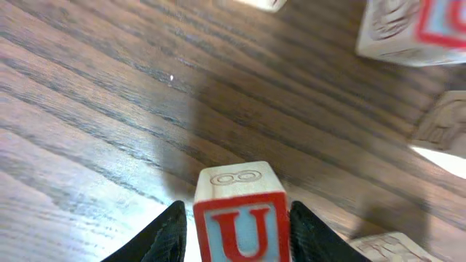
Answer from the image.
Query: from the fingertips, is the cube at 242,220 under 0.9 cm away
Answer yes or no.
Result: No.
